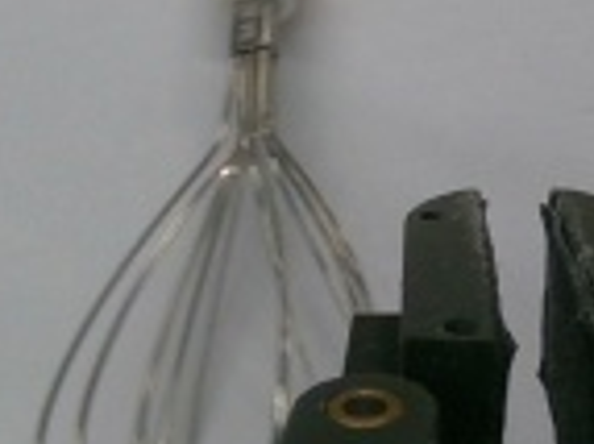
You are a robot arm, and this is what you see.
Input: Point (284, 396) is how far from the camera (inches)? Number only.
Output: 6.9
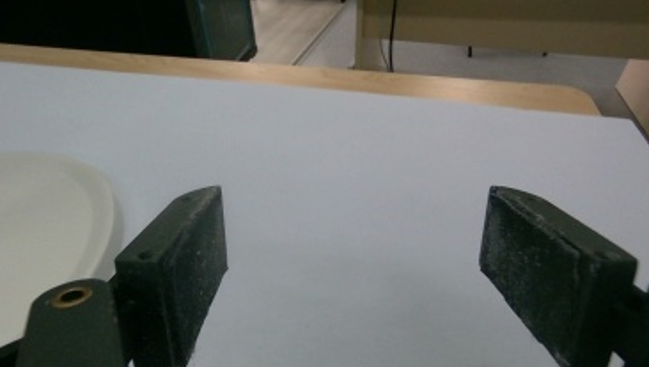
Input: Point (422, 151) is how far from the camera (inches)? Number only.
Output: 10.8
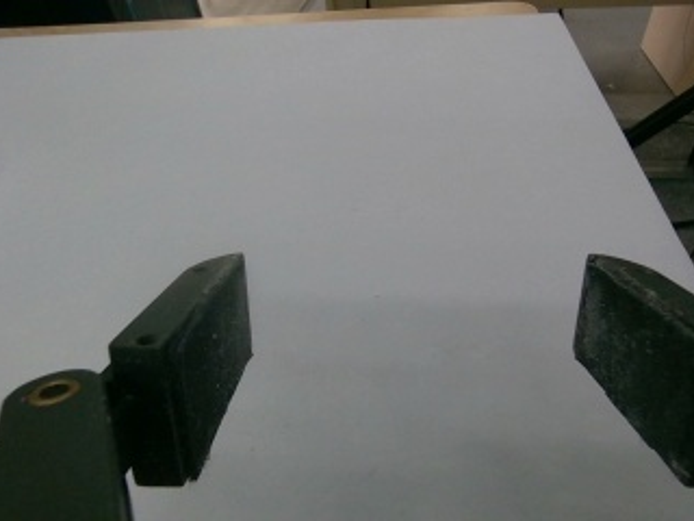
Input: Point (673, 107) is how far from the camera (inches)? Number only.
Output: 45.4
